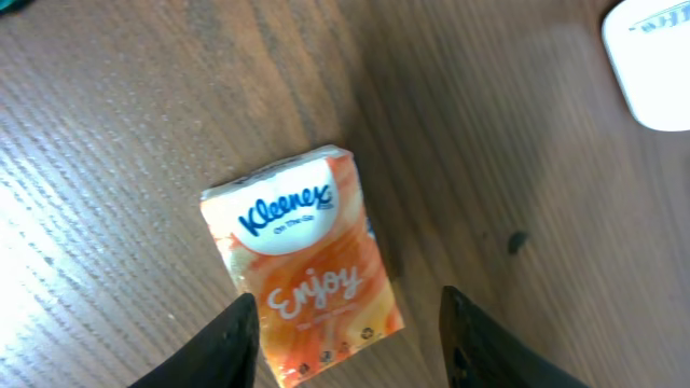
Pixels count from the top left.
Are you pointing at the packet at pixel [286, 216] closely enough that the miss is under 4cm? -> Yes.
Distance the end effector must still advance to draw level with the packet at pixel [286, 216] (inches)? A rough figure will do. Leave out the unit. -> 1
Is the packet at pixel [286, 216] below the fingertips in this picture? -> No.
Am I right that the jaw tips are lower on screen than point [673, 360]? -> No.
